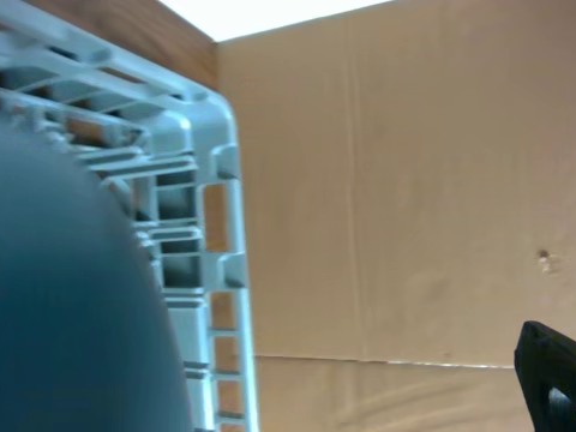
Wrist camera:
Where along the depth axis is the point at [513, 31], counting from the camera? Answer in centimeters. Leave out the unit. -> 38.0
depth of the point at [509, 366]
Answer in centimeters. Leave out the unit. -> 8.1
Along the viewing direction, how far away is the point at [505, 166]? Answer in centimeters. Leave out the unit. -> 38.4
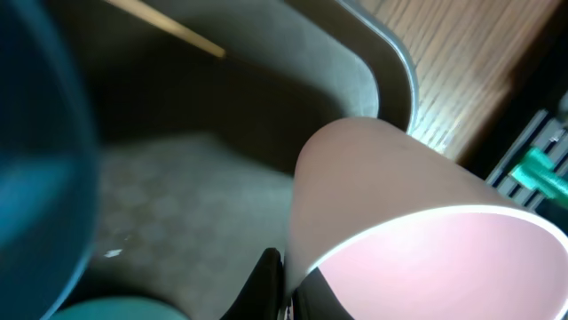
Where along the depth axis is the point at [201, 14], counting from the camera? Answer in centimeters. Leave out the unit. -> 12.3
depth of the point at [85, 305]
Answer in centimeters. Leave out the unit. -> 15.3
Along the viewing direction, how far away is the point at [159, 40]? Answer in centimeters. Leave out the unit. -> 12.3
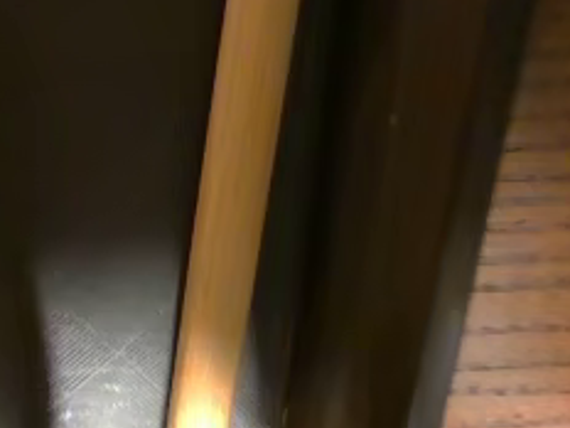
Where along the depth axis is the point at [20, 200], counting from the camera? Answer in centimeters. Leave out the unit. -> 8.9
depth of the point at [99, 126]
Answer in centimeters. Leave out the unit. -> 8.8
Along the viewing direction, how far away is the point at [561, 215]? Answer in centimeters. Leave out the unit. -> 10.7
